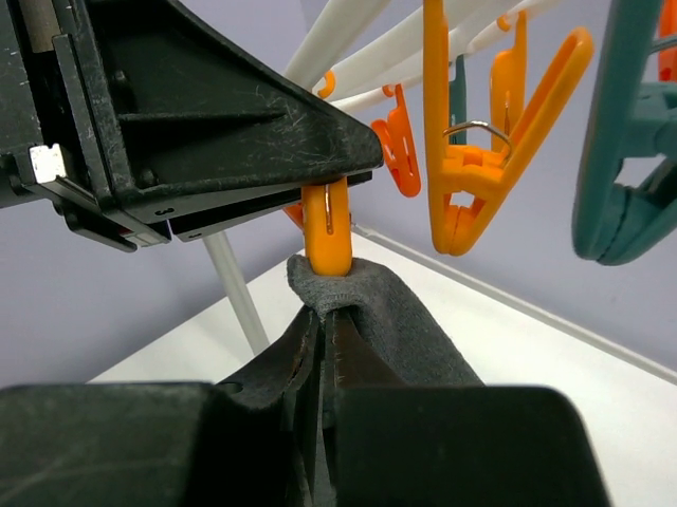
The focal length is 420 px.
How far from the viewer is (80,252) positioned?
0.580 m

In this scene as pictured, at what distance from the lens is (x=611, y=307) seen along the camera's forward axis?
0.511 metres

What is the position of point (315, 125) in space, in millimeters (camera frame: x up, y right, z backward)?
(43, -8, -138)

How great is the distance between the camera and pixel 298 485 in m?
0.067

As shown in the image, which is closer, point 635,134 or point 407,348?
point 635,134

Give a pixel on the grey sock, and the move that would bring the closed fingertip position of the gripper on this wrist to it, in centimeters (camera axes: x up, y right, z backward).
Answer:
[413,317], offset (-0.2, 3.0, 0.4)

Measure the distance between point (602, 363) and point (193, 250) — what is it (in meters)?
0.604

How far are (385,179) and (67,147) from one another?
2.140 feet

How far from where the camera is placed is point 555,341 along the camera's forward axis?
1.758 feet

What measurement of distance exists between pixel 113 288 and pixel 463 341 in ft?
1.693

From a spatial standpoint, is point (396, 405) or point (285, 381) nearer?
point (396, 405)

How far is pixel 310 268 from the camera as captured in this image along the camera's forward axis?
14.2 cm

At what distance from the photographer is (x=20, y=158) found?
0.099 meters

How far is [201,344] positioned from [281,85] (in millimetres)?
568

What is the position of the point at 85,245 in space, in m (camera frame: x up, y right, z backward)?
(0.015, -0.358, -0.580)

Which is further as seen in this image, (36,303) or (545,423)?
(36,303)

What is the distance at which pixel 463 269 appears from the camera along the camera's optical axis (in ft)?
2.231

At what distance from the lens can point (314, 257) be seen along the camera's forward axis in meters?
0.139
